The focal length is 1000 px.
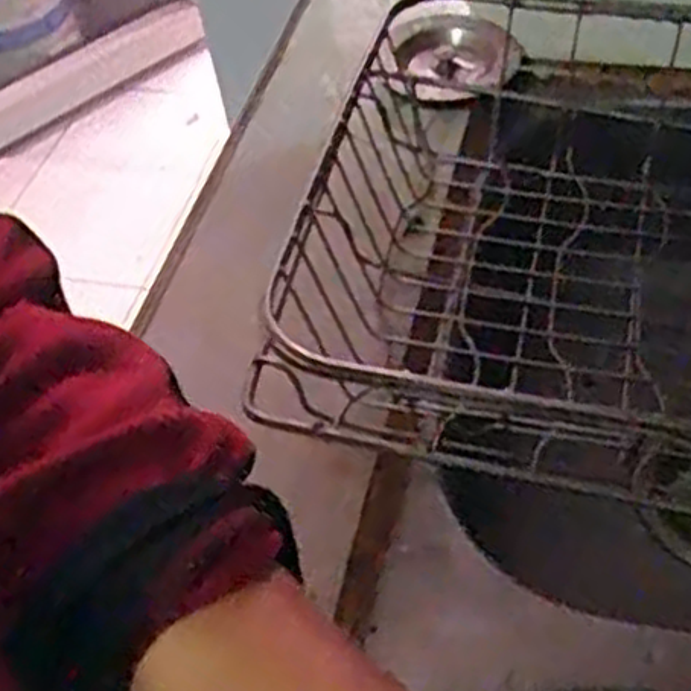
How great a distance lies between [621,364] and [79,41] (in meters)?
1.693

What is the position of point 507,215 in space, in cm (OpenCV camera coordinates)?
(8.1, -6.5, 49.5)

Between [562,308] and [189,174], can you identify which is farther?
[189,174]

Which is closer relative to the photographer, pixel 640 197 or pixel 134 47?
pixel 640 197

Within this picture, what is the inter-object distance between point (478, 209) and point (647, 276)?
0.091 m

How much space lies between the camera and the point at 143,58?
1.868 m

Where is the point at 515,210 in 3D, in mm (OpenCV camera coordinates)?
(86, -68, 501)

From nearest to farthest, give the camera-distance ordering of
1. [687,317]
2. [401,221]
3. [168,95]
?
[687,317] < [401,221] < [168,95]

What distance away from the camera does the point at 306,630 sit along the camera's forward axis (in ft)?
0.783

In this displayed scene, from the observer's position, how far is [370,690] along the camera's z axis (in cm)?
22.8

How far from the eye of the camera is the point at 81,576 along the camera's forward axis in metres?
0.262

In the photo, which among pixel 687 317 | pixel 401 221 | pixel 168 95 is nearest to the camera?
pixel 687 317

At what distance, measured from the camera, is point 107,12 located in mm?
1878

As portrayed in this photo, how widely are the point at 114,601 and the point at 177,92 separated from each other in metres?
1.689

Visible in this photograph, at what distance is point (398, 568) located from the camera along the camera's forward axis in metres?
0.398

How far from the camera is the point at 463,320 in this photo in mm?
455

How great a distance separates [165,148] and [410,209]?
1.477 metres

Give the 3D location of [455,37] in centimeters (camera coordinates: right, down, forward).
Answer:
(6.4, -18.0, 57.5)

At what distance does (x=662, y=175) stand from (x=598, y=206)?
0.119 feet

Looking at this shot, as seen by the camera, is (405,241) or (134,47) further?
(134,47)

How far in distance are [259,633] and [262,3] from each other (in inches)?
36.14

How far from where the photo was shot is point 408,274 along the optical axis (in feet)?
1.541

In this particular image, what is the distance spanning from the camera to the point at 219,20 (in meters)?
1.119
